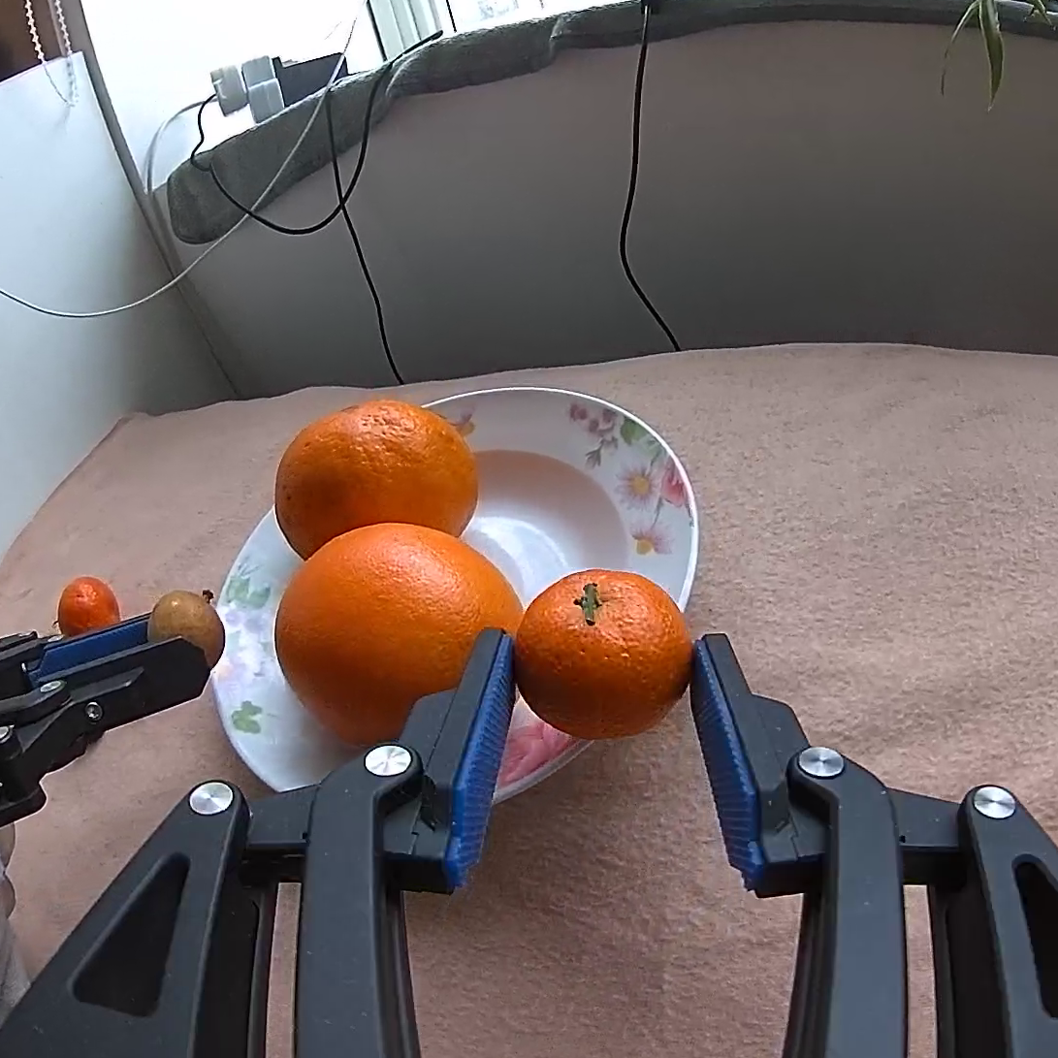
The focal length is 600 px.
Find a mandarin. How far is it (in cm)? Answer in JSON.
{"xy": [603, 654], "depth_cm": 10.8}
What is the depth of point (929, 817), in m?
0.066
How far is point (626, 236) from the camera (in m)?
0.390
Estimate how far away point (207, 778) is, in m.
0.170
